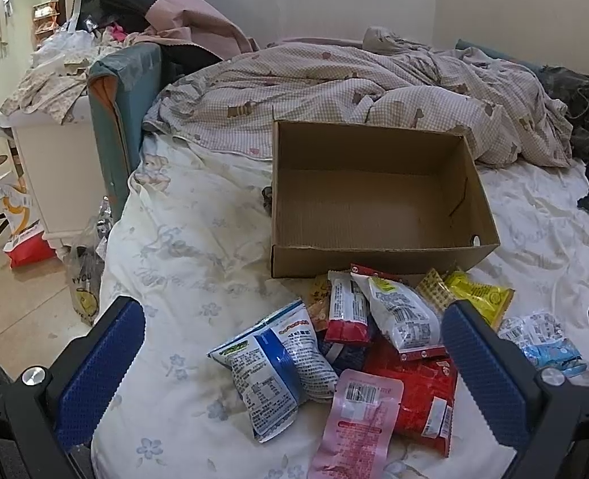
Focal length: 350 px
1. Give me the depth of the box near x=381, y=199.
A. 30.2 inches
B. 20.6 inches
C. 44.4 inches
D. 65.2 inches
B. 20.6 inches
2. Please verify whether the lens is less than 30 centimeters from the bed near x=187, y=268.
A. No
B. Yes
A. No
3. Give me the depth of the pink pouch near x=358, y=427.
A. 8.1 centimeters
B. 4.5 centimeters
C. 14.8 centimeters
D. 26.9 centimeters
D. 26.9 centimeters
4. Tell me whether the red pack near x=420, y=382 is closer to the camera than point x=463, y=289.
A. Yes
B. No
A. Yes
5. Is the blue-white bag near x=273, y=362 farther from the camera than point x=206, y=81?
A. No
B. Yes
A. No
